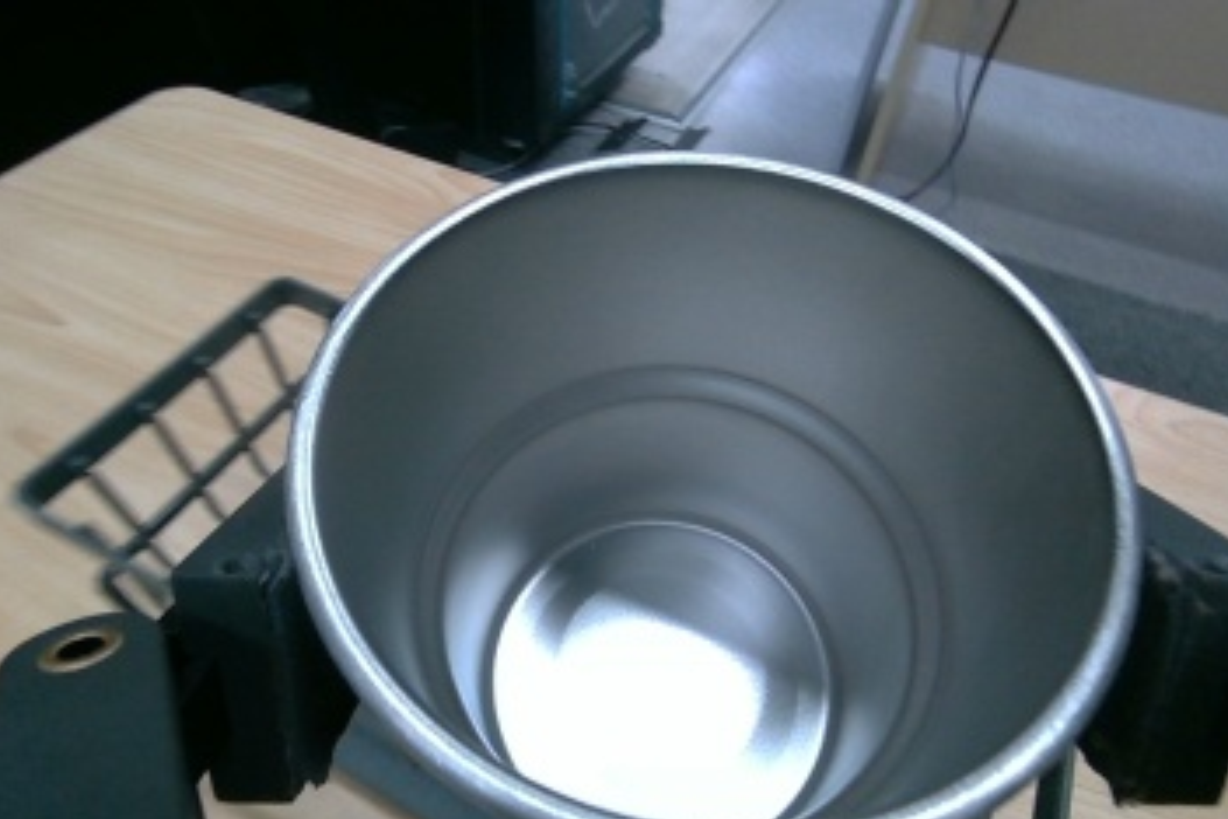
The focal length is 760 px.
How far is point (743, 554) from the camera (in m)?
0.132
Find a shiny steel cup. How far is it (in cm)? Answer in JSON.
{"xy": [715, 530], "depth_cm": 13.3}
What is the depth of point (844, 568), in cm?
11.1
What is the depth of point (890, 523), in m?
0.097
